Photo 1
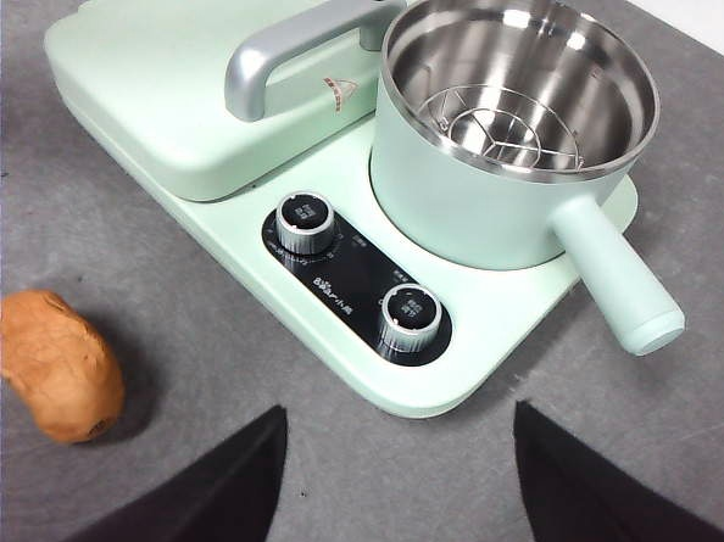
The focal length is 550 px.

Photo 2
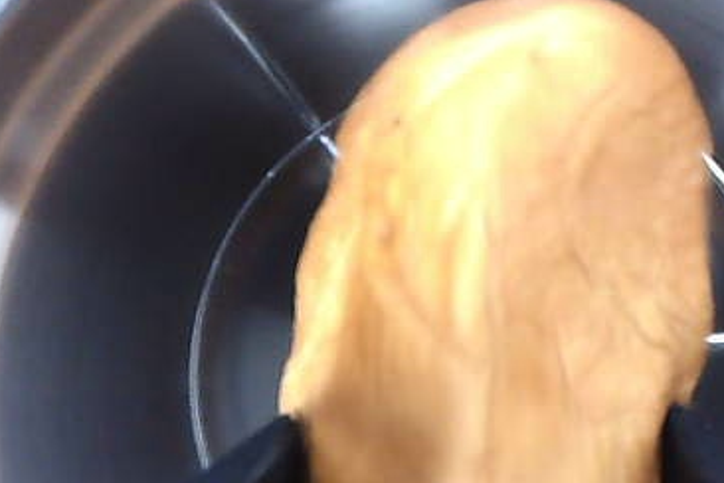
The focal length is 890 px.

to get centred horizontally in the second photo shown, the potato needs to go left.
